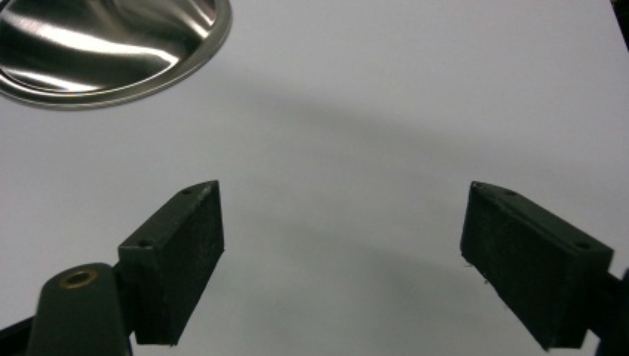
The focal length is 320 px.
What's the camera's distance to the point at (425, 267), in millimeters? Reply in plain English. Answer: The point at (425, 267) is at a depth of 123 mm.
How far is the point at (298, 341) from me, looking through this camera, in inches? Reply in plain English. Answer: Measured from the camera, the point at (298, 341) is 4.3 in away.
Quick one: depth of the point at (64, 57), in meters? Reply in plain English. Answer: In this image, the depth of the point at (64, 57) is roughly 0.173 m.
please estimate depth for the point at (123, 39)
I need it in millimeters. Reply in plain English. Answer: Looking through the camera, the point at (123, 39) is about 180 mm away.
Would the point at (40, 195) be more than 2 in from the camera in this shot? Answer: yes
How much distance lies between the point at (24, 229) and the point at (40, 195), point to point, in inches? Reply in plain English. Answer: The distance of the point at (24, 229) from the point at (40, 195) is about 0.6 in.
